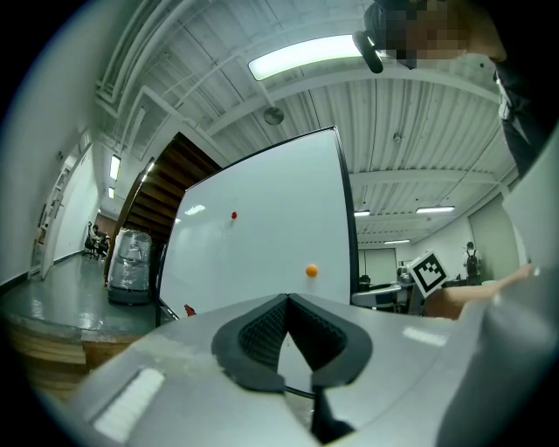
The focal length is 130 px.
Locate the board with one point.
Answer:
[262, 236]

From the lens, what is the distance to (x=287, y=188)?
429 mm

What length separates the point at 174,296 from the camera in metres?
0.508

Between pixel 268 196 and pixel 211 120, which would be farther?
pixel 211 120

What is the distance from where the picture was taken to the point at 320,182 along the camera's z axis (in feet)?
1.264

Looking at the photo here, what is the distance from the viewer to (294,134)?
159.3cm

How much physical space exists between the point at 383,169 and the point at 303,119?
1641mm

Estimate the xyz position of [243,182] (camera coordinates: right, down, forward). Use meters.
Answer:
(-0.168, -0.186, 0.546)

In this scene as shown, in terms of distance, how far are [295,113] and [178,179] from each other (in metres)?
2.068

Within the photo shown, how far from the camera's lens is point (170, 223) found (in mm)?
2437

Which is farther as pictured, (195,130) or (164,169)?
(164,169)

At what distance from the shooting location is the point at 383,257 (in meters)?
4.445

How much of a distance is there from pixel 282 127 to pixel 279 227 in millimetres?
1695

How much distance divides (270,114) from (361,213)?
2.636 m

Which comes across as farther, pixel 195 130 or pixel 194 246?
pixel 195 130

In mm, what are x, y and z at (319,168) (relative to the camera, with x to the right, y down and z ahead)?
(122, -183, 404)

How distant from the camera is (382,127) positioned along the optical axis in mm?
1222

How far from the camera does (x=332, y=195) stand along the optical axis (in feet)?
1.164
